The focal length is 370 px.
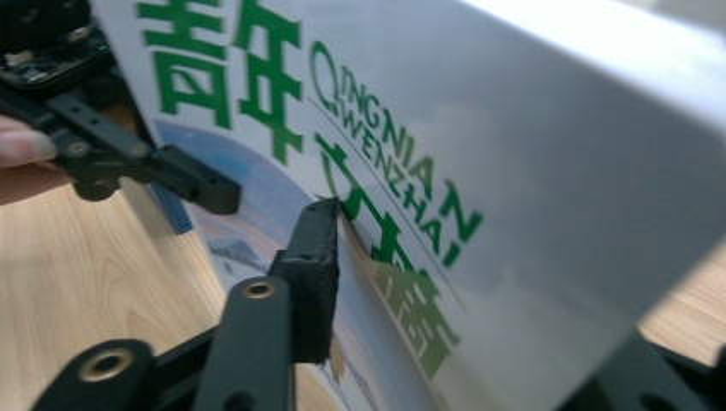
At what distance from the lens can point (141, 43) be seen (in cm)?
13.6

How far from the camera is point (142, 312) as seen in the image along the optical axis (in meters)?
0.297

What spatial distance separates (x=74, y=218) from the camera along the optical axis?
37.1 cm

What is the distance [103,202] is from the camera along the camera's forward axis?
0.388 meters

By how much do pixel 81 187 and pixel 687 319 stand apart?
447 mm

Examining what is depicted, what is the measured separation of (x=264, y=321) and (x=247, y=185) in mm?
111

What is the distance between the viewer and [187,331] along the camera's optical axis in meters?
0.286

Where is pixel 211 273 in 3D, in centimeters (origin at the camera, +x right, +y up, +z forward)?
(-13.1, -5.8, 32.4)

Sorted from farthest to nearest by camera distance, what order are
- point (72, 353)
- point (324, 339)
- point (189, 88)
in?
point (72, 353) > point (189, 88) > point (324, 339)

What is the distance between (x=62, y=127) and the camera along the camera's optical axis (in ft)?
0.526

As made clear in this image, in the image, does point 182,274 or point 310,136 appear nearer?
point 310,136

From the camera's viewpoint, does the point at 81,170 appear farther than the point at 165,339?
No

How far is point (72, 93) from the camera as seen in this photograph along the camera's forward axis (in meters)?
0.169

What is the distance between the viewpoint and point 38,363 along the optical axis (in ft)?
0.879

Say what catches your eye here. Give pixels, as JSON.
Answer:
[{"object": "magazine", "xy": [480, 172]}]

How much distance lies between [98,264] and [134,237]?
37 mm

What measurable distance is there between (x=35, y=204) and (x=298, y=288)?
45.4cm

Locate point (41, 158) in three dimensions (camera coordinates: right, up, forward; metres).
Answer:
(-0.136, 0.020, 0.157)
